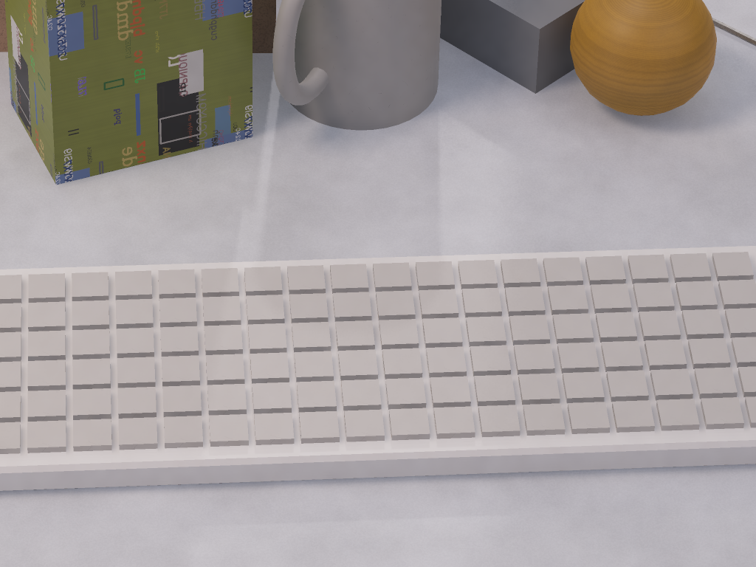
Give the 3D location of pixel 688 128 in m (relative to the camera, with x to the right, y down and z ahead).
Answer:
(0.147, -0.073, 1.623)

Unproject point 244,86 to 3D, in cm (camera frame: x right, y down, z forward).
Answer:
(-6.2, -9.2, 158.8)

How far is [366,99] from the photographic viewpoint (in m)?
1.605

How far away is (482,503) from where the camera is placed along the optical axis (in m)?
1.427

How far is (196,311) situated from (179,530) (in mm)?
122

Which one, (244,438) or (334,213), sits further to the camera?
(334,213)

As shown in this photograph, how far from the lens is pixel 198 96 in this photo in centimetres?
158.1

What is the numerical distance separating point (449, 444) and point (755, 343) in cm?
14.8

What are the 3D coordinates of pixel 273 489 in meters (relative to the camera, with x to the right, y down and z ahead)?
(-0.044, 0.086, 1.431)

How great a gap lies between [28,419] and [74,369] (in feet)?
0.114

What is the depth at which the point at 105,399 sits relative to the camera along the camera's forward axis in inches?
56.93

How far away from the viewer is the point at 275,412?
1.445 meters

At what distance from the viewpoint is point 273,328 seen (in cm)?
148.2

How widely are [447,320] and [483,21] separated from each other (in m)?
0.211

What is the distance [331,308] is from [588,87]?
0.195m

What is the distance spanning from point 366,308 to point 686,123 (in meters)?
0.219

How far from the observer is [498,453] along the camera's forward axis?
1432 mm

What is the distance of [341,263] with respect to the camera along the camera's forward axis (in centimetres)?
152.1

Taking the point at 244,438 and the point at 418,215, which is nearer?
the point at 244,438

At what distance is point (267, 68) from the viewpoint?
1.652 meters
